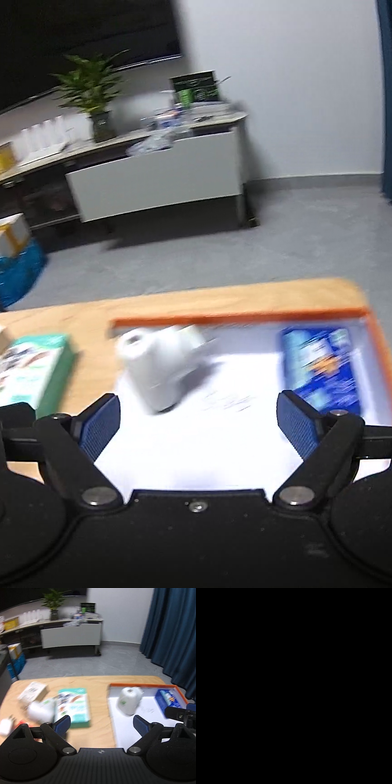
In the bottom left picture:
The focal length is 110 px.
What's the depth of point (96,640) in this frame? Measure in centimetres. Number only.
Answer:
110.7
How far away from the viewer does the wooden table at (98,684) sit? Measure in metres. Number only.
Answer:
0.346
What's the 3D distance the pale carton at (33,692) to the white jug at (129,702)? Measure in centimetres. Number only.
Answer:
24.4
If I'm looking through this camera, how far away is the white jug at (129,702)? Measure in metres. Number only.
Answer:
0.238
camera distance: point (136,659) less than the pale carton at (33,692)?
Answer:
no
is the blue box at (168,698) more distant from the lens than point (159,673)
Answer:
no
